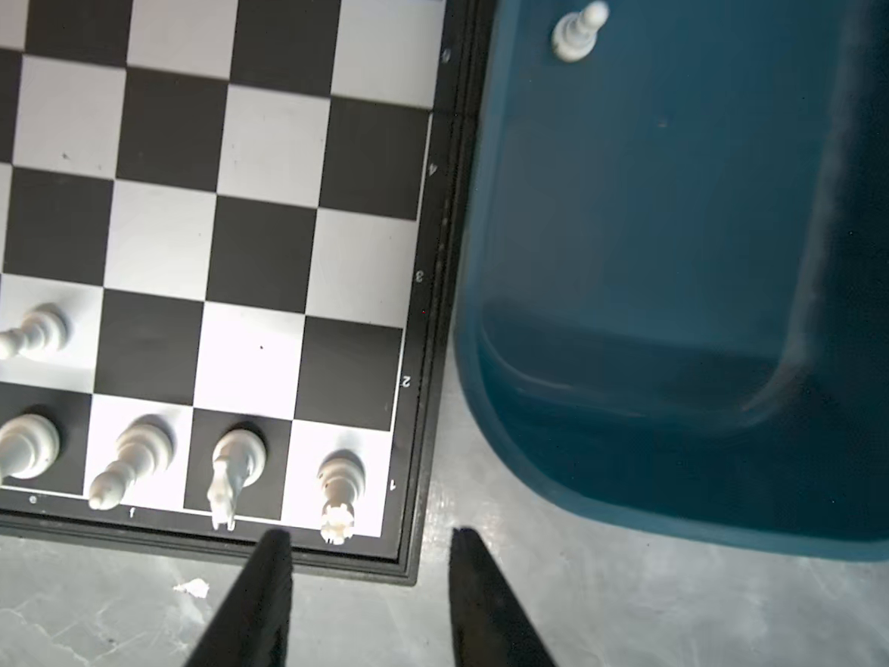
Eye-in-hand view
Taking max over x of the image's centre point and the board @ (50, 65), which would be picked, the centre or the object?
A) the centre B) the object
Answer: A) the centre
Which side edge, right or left, would the dark teal plastic tray @ (776, 210) leave the frame through if it took the longest horizontal path out?
A) right B) left
Answer: B) left
